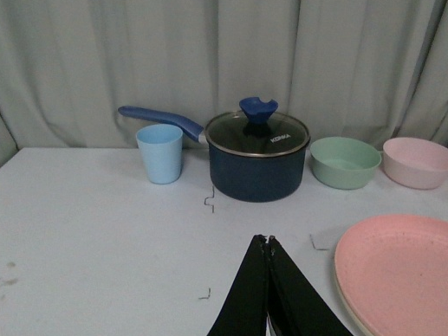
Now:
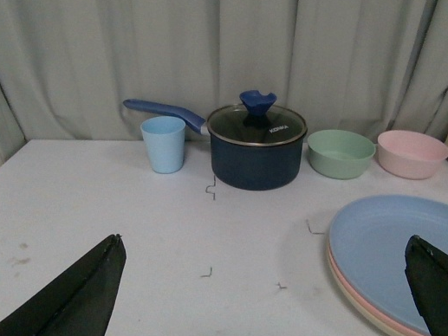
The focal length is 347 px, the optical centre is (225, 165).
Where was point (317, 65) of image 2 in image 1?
[320, 70]
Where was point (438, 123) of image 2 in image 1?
[446, 129]
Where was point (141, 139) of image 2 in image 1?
[137, 148]
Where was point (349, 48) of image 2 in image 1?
[354, 53]
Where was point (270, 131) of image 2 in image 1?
[272, 140]
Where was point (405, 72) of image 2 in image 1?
[412, 77]
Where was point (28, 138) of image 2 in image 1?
[20, 147]
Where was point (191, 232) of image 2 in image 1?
[189, 248]
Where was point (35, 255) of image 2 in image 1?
[23, 274]
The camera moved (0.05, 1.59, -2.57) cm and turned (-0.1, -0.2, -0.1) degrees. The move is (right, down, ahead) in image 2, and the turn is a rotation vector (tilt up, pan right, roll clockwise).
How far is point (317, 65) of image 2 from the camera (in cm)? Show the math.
In image 1: (320, 70)
Lens distortion: small
Without the rotation = (320, 70) rotated by (0.1, 0.2, 0.1) degrees = (322, 69)
Shift in x = 322 - 317 = 5 px, too small to triangulate
Depth ≈ 60.7 cm
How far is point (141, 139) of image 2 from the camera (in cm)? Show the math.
In image 1: (137, 148)
Lens distortion: small
Without the rotation = (137, 148) rotated by (0.1, 0.2, 0.1) degrees = (138, 147)
Shift in y = 147 - 139 = 8 px, too small to triangulate
Depth ≈ 71.9 cm
